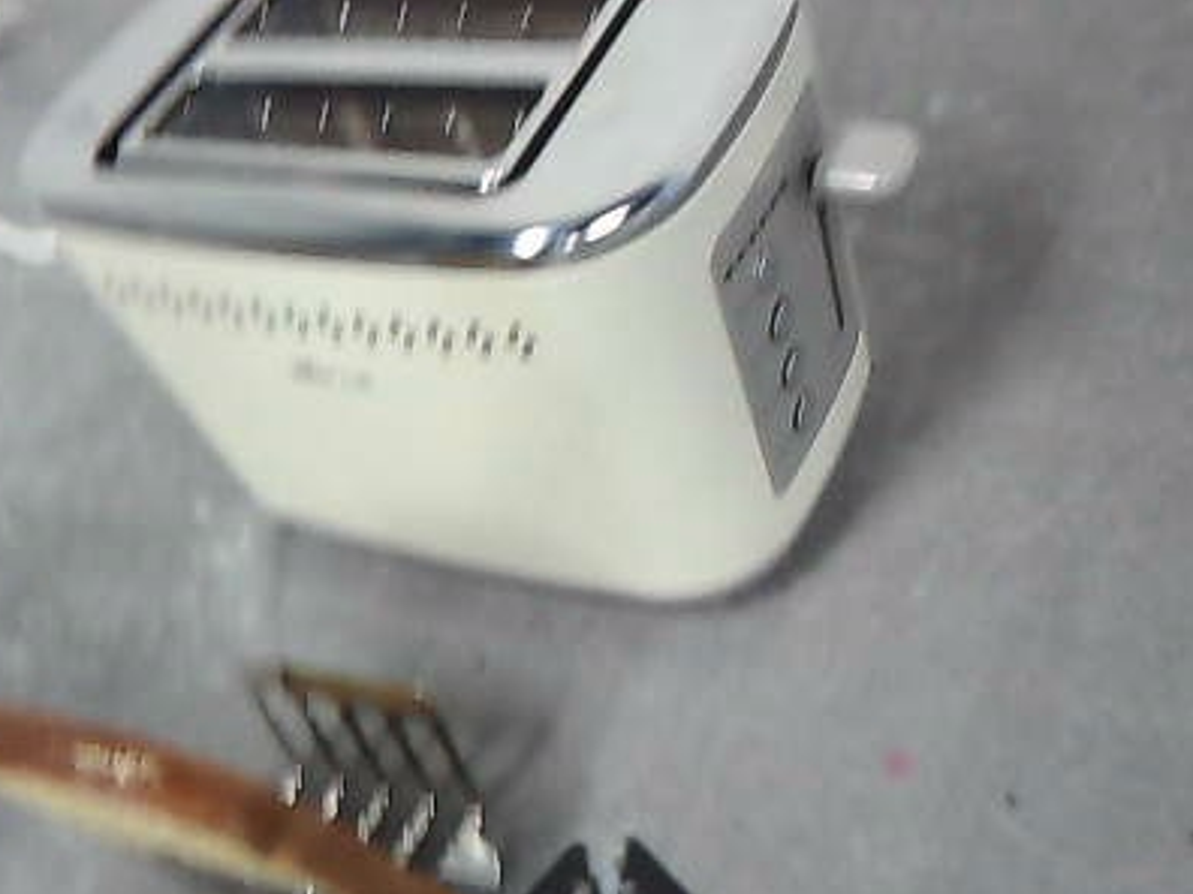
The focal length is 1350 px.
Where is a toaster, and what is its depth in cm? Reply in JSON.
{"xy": [465, 221], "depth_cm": 35.7}
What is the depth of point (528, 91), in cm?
38.5
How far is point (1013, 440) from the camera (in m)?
0.495
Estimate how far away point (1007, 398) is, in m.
0.506
